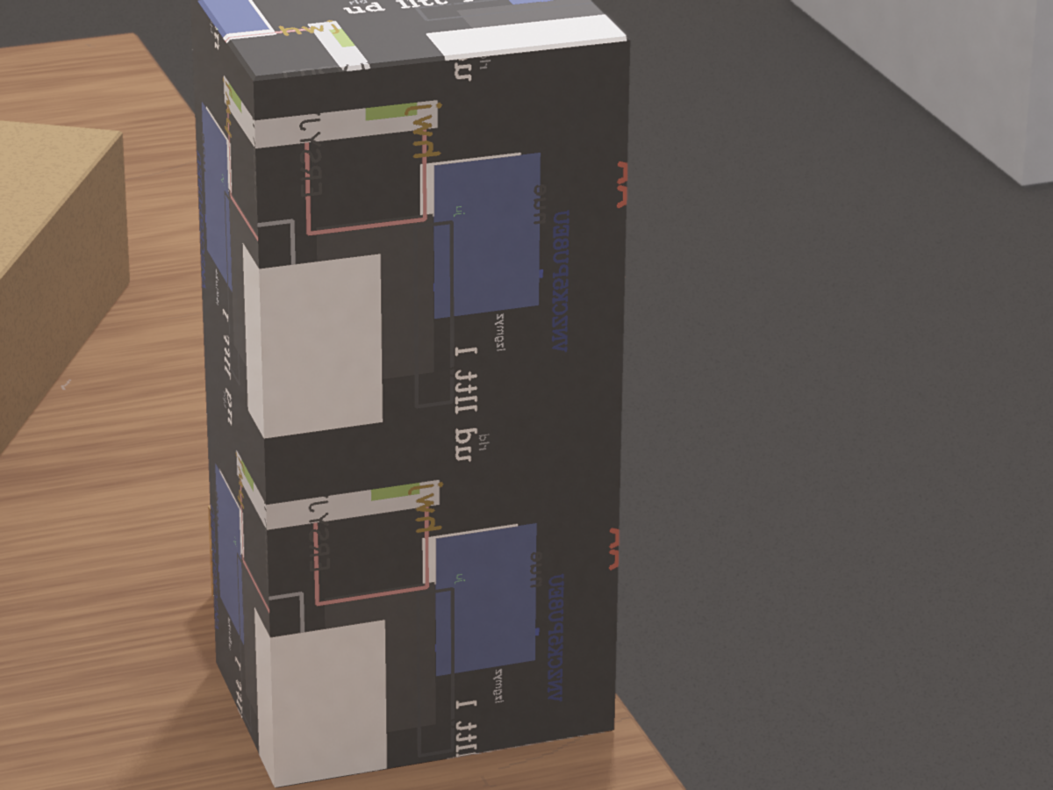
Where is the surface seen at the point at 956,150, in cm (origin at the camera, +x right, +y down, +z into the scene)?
(36.7, -20.8, 288.3)

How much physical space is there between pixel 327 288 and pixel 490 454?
5.9 cm

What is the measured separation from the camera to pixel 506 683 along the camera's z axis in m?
0.79

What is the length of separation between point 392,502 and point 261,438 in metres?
0.04

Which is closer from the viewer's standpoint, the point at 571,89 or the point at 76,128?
the point at 571,89

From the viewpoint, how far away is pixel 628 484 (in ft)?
7.67

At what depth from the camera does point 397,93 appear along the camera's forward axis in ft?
2.36

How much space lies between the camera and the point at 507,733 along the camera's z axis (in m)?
0.80

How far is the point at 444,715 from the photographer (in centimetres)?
79.2

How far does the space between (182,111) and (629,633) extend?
40.88 inches

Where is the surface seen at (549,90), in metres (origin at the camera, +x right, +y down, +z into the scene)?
(0.005, -0.066, 0.730)

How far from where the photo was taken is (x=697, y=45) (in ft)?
10.19

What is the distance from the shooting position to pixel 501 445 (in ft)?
2.51

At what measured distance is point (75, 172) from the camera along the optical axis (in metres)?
0.98

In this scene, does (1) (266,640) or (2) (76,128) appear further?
(2) (76,128)

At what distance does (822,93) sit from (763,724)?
105.7cm

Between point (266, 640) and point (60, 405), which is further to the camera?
point (60, 405)
